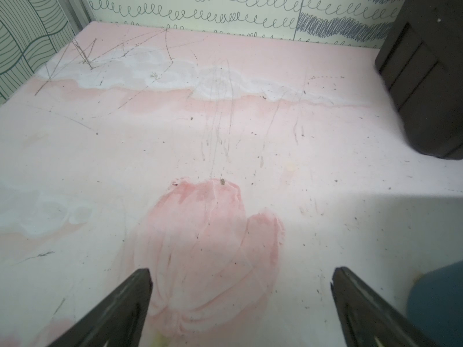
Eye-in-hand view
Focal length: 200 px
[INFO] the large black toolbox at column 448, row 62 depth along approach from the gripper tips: 137 mm
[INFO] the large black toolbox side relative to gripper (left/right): Right
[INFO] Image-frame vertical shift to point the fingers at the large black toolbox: Up
